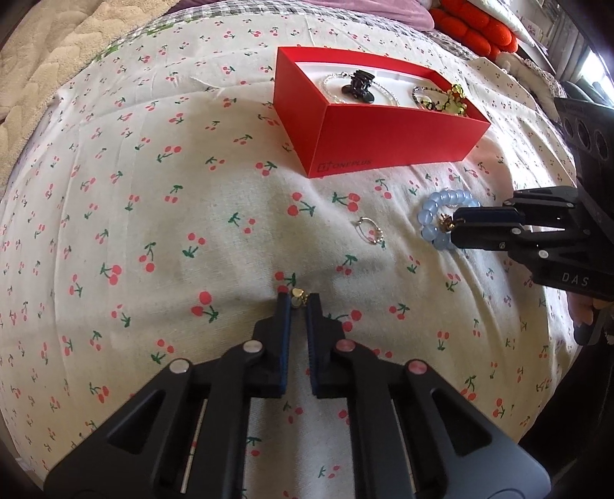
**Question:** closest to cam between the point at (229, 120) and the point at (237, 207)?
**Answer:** The closer one is the point at (237, 207).

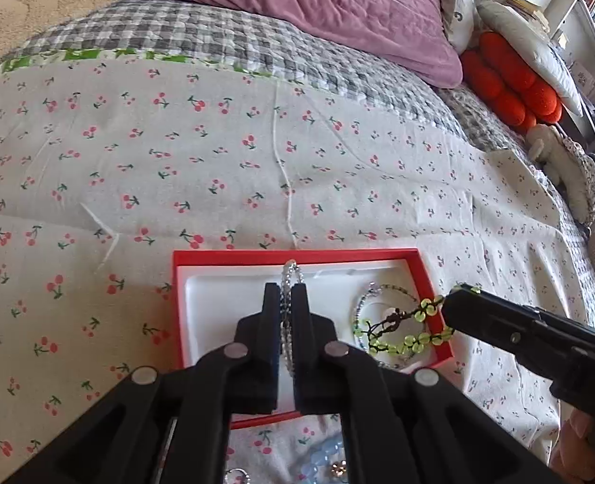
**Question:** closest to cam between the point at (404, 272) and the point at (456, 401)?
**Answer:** The closer one is the point at (456, 401).

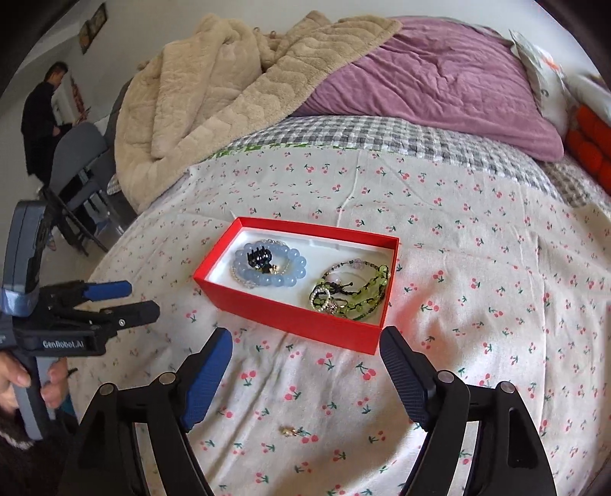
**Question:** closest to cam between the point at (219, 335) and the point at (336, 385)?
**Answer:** The closer one is the point at (219, 335).

